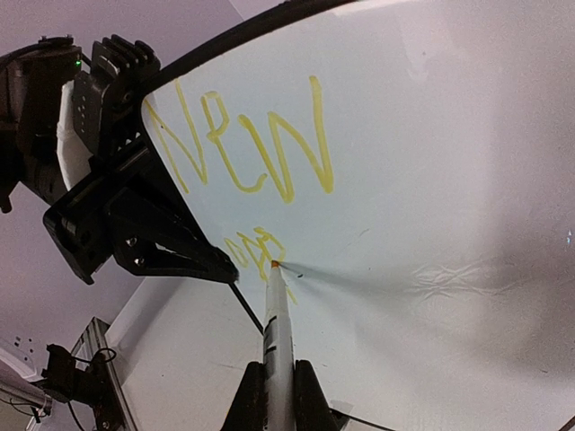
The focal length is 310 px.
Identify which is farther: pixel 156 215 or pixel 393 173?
pixel 156 215

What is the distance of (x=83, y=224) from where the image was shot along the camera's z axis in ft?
0.456

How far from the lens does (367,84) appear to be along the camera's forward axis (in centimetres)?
6.7

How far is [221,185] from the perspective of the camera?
12.4 centimetres

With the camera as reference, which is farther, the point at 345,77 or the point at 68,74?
the point at 68,74

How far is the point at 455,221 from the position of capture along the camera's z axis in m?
0.075

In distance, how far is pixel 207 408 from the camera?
35.4 cm

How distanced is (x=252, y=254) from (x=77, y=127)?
4.10 inches

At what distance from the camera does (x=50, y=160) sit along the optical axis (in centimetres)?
17.1

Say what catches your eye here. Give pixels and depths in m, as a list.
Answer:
- slim white marker (277, 323): 0.109 m

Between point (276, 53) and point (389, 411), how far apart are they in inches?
9.07

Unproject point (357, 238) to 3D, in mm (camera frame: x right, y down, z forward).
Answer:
(25, 7, 100)

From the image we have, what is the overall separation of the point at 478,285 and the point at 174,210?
0.492 feet

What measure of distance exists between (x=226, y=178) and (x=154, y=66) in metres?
0.060

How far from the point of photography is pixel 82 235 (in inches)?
5.72

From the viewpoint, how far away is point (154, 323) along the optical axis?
1.718ft

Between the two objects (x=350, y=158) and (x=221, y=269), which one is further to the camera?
(x=221, y=269)

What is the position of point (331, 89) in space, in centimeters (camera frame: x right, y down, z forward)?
(1.3, -3.2, 7.2)
